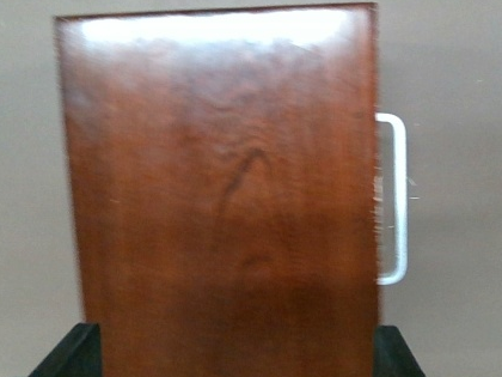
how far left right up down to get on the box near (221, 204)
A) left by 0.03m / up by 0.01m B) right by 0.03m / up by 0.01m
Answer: A
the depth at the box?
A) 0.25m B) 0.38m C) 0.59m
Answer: B
